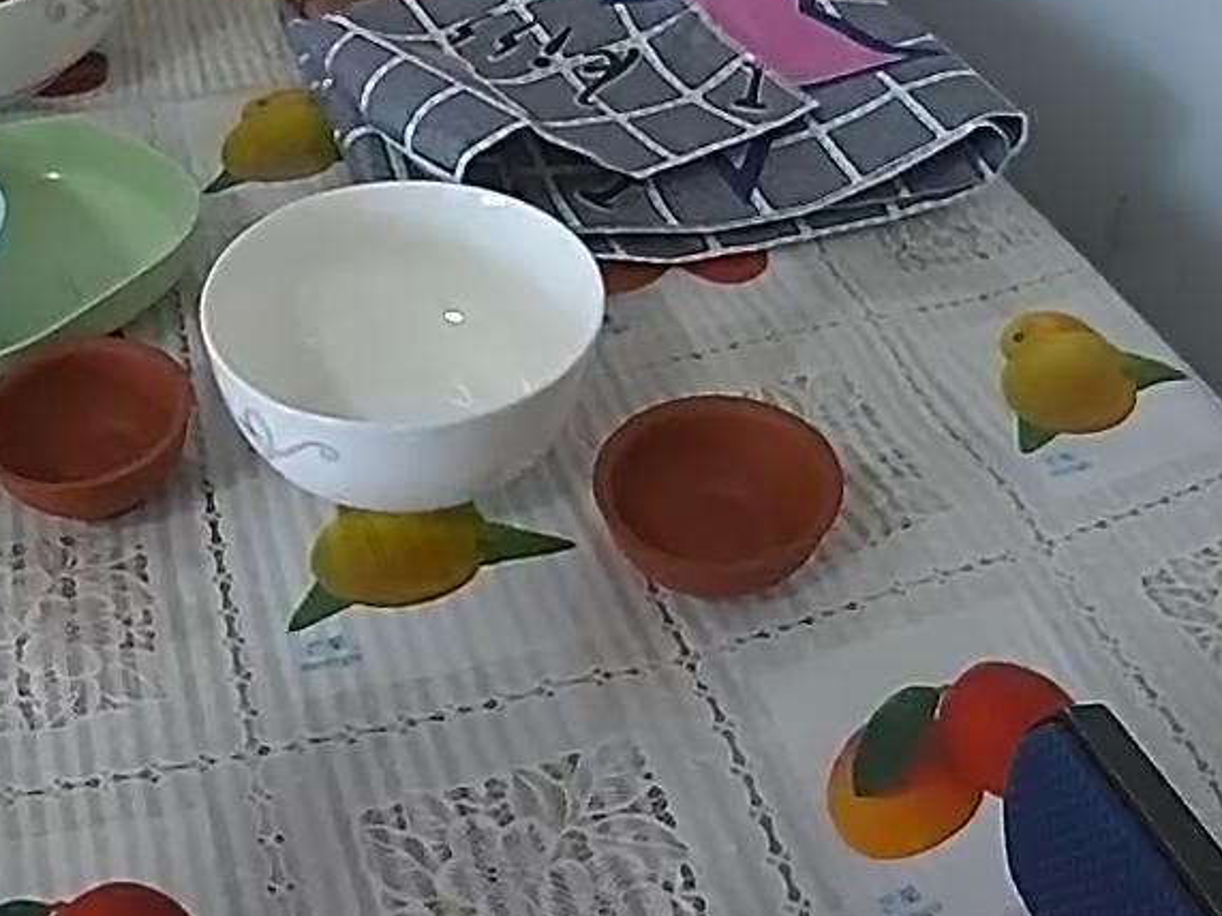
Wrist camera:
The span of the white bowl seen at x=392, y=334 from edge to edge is 11.8 cm.
